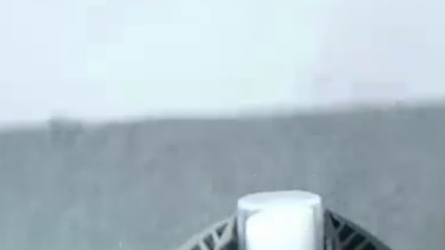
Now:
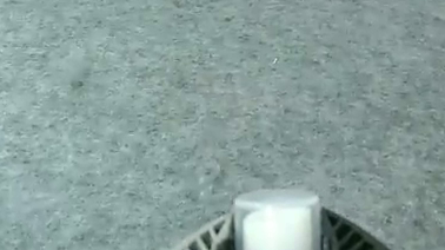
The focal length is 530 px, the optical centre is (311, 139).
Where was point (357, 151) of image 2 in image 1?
out of view
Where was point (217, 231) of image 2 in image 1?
on the gripper
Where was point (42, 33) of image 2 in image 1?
out of view
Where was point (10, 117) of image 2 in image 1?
out of view
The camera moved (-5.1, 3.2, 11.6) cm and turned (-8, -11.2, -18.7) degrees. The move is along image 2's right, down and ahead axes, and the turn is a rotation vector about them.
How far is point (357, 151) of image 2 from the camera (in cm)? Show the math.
Match in image 1: out of view, so can't triangulate
Depth by eye ≈ 29.3 cm
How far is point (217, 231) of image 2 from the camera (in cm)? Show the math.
Match in image 1: it moves with the camera, so can't triangulate
Depth by eye ≈ 12.4 cm
